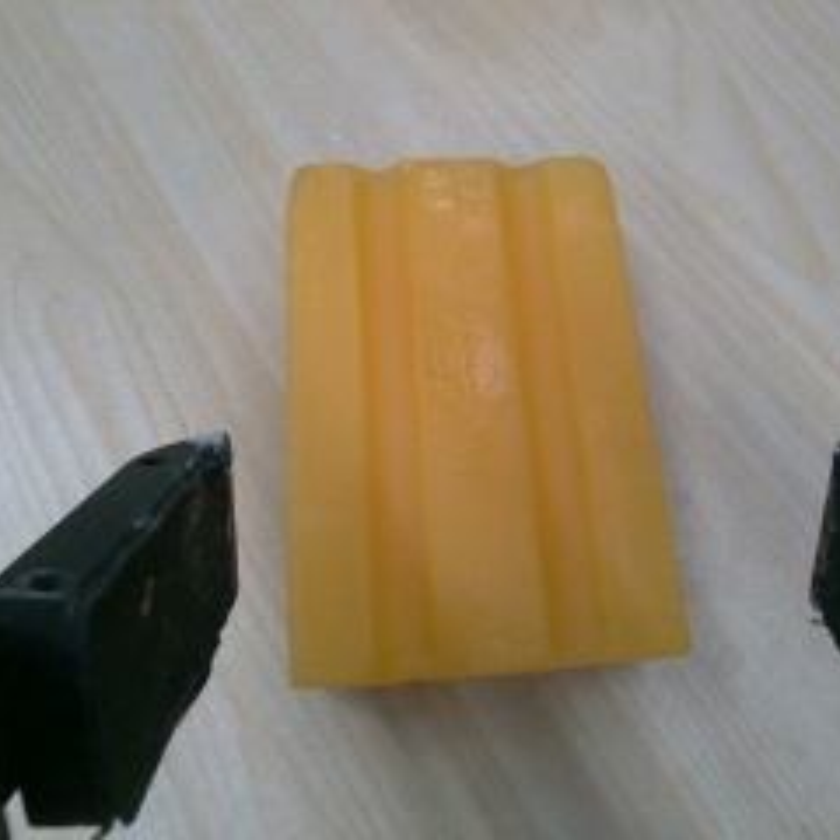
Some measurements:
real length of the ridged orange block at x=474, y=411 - 0.105 m
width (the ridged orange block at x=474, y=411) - 0.070 m
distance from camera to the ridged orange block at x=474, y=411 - 0.147 m
